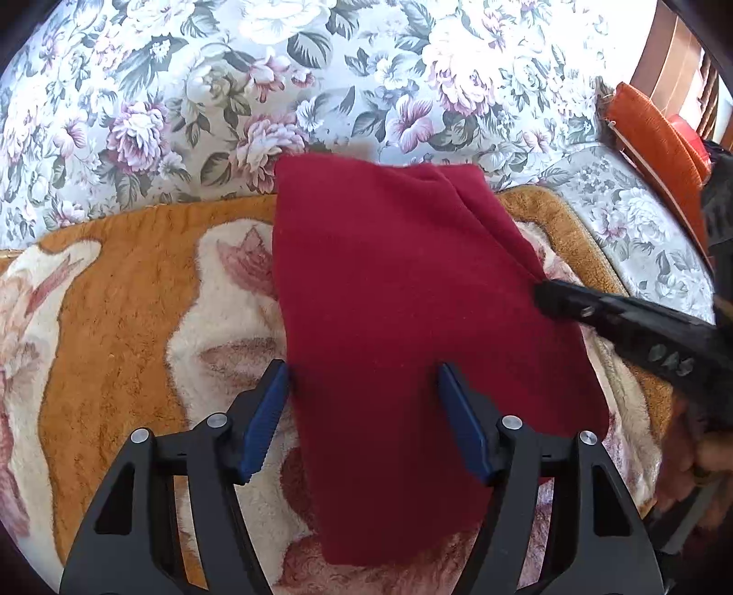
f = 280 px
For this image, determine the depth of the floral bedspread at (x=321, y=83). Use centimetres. 22.3cm
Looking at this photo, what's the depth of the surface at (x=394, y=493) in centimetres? 9.6cm
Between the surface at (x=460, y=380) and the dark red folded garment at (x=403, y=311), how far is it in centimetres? 4.7cm
